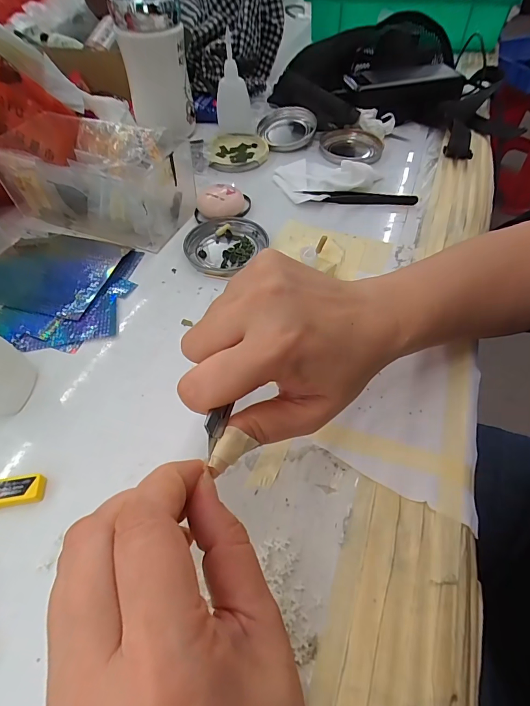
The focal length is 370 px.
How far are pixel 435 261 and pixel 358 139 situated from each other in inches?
12.84

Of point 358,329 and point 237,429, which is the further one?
point 358,329

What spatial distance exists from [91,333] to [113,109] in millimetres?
297

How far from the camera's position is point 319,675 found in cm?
17.4

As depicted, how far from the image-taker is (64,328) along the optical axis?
30.1 cm

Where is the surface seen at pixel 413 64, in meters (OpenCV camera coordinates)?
(0.208, -0.405, 0.519)

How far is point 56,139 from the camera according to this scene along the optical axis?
40.4cm

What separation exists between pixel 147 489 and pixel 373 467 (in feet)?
0.509

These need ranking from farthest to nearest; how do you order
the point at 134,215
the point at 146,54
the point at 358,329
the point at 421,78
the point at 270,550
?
the point at 421,78
the point at 146,54
the point at 134,215
the point at 270,550
the point at 358,329

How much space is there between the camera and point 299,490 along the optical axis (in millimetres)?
225

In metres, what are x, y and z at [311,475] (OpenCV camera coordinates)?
(0.029, 0.076, 0.231)

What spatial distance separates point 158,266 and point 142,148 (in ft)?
0.397

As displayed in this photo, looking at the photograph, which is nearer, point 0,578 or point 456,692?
point 456,692

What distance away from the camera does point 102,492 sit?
226 millimetres

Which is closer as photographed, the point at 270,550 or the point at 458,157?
the point at 270,550

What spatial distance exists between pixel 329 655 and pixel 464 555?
89 mm

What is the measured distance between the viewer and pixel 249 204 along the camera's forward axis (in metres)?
0.404

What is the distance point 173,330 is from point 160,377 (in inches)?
1.80

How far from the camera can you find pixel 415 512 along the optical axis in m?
0.213

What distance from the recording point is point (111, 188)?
314mm

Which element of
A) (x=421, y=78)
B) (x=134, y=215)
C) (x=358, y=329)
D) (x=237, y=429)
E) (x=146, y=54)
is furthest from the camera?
(x=421, y=78)

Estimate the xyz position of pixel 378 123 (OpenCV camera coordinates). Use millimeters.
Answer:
(151, -305, 490)

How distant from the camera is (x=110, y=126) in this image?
36.2 cm
